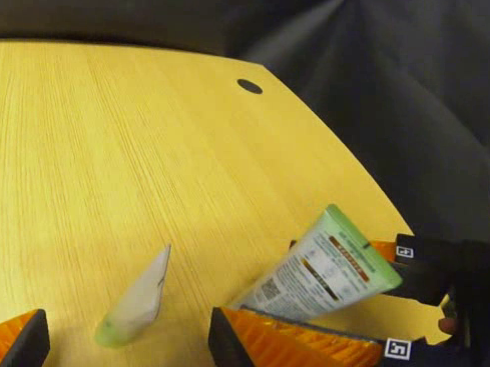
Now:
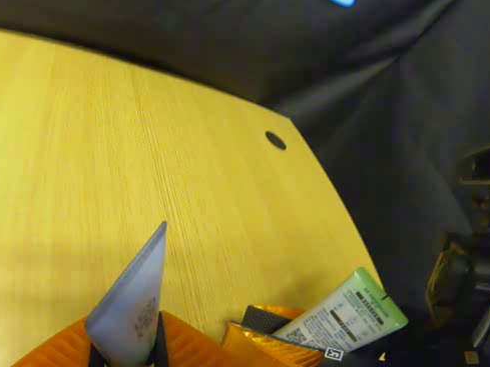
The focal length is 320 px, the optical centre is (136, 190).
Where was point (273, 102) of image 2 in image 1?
[239, 51]
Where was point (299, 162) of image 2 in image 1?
[280, 103]
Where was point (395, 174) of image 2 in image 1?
[386, 102]
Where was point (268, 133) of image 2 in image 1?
[240, 81]
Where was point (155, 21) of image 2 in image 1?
out of view
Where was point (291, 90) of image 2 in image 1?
[255, 36]
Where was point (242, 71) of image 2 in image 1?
[198, 28]
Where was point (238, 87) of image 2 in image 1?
[199, 45]
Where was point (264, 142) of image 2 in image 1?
[237, 90]
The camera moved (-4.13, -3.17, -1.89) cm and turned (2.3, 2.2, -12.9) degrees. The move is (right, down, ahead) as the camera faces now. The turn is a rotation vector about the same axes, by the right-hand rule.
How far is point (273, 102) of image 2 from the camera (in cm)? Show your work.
Same point in image 1: (239, 51)
Lens distortion: too large to triangulate
Estimated depth: about 66.4 cm
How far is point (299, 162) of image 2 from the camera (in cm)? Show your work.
Same point in image 1: (280, 103)
Lens distortion: too large to triangulate
Estimated depth: about 57.8 cm
